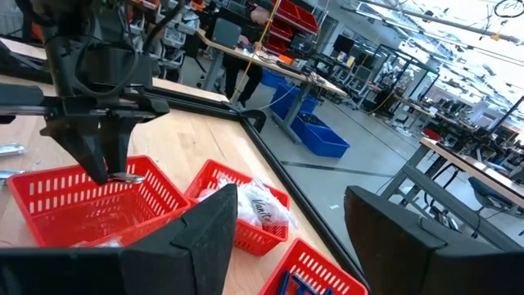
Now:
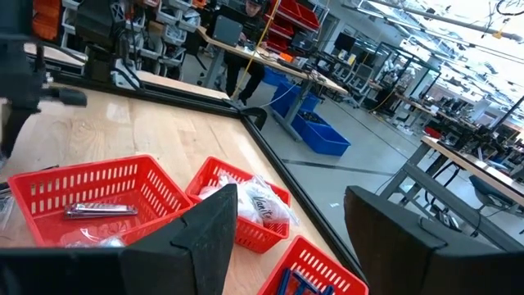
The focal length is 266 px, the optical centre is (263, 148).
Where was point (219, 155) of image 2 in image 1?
[218, 157]
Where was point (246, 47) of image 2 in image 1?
[245, 50]
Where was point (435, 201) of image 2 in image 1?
[435, 203]
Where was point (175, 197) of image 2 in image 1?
[173, 197]
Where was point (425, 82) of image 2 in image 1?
[424, 84]
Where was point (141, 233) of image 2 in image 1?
[139, 233]
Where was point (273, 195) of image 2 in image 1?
[272, 198]
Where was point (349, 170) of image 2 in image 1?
[348, 172]
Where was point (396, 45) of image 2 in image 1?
[395, 47]
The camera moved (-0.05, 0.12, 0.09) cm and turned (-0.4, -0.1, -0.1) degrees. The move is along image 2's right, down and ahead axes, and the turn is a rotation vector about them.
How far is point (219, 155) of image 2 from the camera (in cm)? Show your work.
Match in image 1: (218, 157)
Lens distortion: small
With the camera's turn undone = (218, 157) rotated by (0.4, 0.1, 0.1) degrees = (218, 155)
Shift in x = 218 − 219 = -1 px, too small to triangulate
Depth by eye ≈ 56.3 cm
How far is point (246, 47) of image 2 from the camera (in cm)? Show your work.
Match in image 1: (245, 50)
Lens distortion: small
With the camera's turn undone = (245, 50) rotated by (0.4, 0.1, 0.1) degrees = (246, 48)
Shift in y = 48 − 47 = 1 px, too small to triangulate
Depth by eye ≈ 229.4 cm
